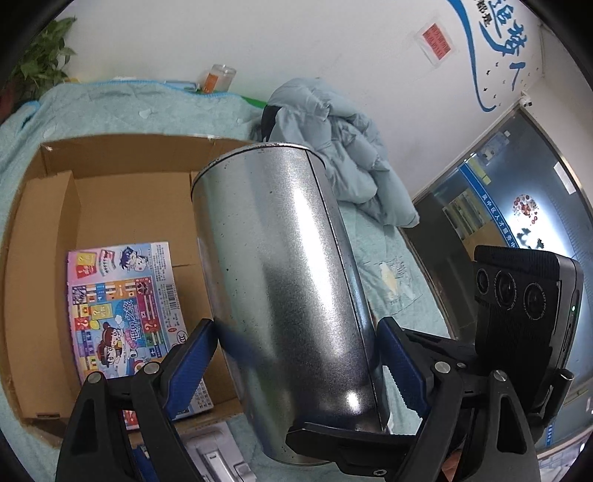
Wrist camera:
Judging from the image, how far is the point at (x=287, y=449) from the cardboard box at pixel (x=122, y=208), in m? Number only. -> 0.351
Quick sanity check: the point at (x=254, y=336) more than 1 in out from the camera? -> yes
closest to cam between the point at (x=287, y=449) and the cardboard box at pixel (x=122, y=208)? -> point at (x=287, y=449)
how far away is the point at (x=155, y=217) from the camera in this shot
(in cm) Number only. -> 28.7
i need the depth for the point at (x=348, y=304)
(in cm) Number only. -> 10.0
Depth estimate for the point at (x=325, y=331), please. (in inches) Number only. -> 3.6
